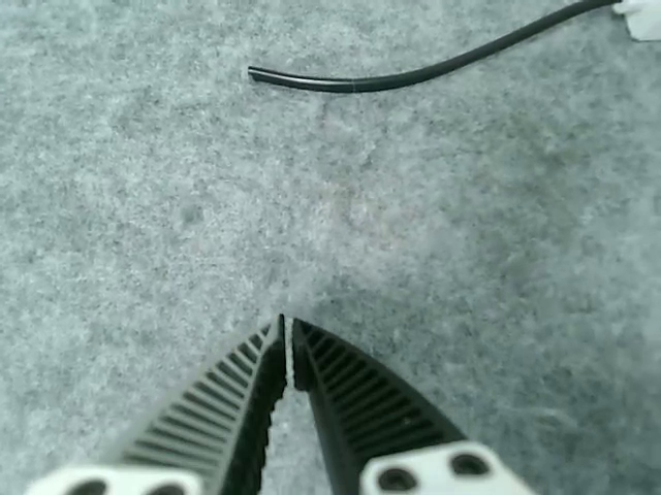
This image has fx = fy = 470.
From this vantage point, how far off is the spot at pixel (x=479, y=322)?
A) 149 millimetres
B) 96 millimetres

A) 149 millimetres

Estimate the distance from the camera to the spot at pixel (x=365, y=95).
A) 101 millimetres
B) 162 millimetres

B) 162 millimetres

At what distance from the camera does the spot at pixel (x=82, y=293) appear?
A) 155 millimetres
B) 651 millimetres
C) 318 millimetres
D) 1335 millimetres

A) 155 millimetres

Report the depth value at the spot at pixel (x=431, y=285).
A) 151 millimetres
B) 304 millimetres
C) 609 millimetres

A) 151 millimetres

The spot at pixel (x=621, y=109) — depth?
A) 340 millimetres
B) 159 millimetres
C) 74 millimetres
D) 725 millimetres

B) 159 millimetres

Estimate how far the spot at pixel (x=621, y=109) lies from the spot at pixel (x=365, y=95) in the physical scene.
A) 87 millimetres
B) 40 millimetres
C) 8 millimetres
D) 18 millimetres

A) 87 millimetres

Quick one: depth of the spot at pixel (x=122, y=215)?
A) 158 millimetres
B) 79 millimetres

A) 158 millimetres

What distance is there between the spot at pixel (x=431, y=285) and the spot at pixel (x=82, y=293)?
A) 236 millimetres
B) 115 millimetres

B) 115 millimetres

